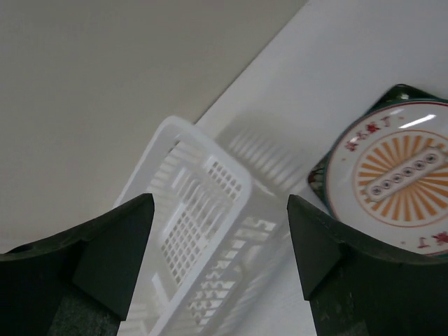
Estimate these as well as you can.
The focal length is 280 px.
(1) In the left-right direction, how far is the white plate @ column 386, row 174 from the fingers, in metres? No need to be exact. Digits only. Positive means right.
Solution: +0.21
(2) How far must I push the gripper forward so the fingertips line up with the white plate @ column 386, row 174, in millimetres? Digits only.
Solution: 139
